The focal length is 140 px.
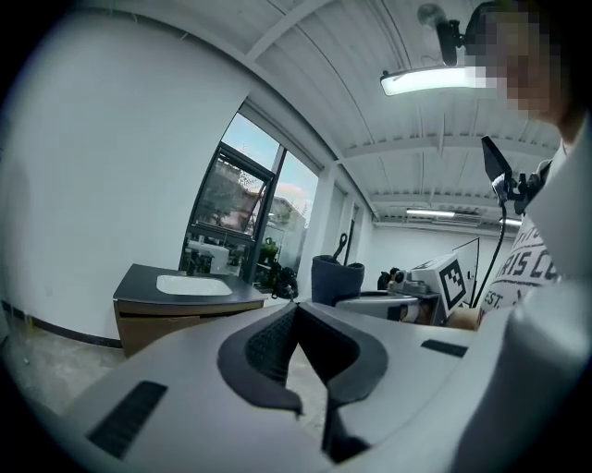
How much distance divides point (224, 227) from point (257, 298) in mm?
895

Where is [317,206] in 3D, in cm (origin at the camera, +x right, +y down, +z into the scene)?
(35.2, -48.3, 226.5)

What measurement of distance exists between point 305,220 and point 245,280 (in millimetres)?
1367

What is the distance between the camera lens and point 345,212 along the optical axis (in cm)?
301.3

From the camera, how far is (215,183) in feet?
4.26

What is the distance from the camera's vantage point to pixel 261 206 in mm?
1700

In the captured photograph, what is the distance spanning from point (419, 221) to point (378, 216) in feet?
4.06

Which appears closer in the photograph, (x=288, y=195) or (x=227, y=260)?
(x=227, y=260)

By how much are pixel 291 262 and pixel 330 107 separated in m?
2.38

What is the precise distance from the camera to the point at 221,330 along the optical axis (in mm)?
62

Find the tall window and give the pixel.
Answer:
(231,213)

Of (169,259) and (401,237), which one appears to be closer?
(169,259)

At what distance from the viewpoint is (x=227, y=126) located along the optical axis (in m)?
0.99

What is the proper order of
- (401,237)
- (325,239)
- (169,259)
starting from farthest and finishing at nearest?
(401,237) > (325,239) > (169,259)

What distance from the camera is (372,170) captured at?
2.49m

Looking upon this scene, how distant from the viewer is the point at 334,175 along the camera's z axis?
2.35 metres

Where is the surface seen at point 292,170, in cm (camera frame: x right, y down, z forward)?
(-5.5, -101.6, 205.6)

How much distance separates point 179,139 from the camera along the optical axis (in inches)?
29.46
